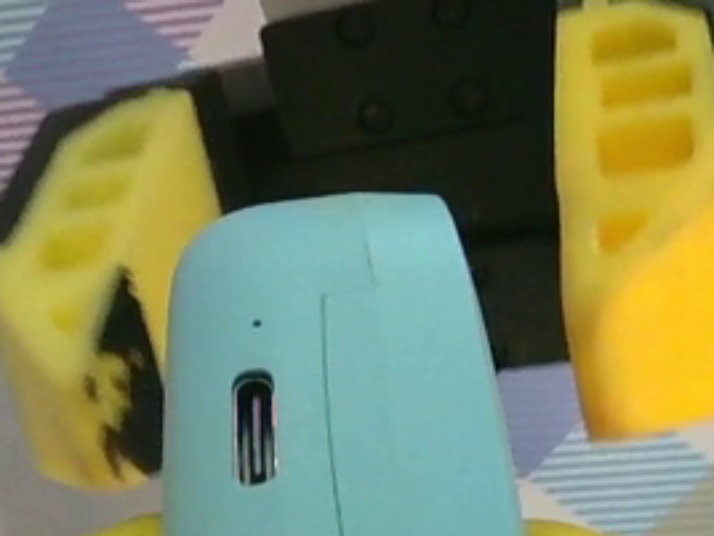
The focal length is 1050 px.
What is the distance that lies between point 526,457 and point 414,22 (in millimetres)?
584

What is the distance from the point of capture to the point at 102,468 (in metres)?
0.12

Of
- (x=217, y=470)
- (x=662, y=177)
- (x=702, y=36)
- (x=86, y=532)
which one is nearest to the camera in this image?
(x=217, y=470)

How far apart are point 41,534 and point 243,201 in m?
0.36

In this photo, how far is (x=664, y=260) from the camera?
0.338 ft

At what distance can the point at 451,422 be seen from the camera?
7.3cm

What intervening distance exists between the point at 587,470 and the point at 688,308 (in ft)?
2.10

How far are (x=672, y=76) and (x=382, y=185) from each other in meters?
0.07

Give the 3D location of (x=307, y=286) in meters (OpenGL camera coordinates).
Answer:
(-0.004, -0.001, -0.082)

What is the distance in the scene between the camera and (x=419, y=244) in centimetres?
8.7

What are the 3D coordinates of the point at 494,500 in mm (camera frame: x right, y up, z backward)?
(9, -15, -72)

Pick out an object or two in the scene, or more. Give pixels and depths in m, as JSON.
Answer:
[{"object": "teal pebble-shaped charging case", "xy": [350, 529], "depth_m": 0.069}]

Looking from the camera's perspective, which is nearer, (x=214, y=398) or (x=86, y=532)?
(x=214, y=398)

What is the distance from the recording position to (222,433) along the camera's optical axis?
0.07 meters

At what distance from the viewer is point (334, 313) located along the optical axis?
0.08 m

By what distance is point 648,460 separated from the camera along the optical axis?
0.71 meters

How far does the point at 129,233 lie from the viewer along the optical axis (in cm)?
13.3

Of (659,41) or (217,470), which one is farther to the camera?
(659,41)
